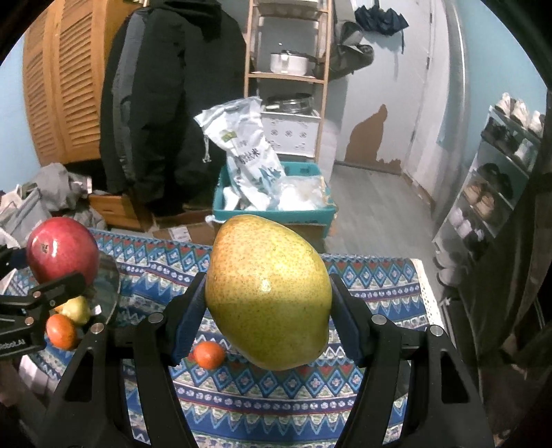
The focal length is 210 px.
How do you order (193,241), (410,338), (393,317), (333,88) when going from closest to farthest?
(410,338)
(393,317)
(193,241)
(333,88)

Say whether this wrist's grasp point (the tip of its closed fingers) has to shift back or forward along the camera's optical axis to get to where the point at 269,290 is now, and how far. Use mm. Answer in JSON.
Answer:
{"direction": "back", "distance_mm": 50}

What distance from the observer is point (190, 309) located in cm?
7.9

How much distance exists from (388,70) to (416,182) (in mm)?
944

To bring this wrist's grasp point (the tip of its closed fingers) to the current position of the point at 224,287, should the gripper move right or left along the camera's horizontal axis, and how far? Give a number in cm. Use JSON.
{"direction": "left", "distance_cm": 1.9}

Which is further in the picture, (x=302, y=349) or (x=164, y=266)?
(x=164, y=266)

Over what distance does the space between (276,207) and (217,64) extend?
527mm

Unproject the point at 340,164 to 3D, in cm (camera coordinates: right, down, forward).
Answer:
(61.1, -48.6, 165.2)

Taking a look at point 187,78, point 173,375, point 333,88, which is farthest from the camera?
point 333,88

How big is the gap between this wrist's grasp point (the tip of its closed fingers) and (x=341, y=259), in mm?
329

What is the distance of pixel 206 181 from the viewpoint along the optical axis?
71.3 centimetres

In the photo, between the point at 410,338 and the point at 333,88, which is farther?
the point at 333,88

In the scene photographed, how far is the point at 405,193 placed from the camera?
139.7cm

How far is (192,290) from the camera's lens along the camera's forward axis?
0.092m

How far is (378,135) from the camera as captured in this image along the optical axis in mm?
1435

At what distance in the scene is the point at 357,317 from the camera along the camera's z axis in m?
0.072

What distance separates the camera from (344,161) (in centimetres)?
163.2

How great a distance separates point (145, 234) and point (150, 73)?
2.498ft

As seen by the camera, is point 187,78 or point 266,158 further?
point 266,158

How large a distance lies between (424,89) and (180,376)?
2068mm

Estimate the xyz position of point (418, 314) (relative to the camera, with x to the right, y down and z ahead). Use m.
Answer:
(0.299, 0.180, 0.314)

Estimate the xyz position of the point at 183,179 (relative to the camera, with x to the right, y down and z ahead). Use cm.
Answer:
(-29.9, -15.4, 70.7)

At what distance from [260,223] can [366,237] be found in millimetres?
1076

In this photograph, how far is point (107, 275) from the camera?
1.192 ft

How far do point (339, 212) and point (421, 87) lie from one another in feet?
4.223

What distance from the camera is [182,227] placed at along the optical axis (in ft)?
2.575

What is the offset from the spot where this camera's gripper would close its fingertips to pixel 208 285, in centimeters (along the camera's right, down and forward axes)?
(-2.8, -0.7, -3.6)
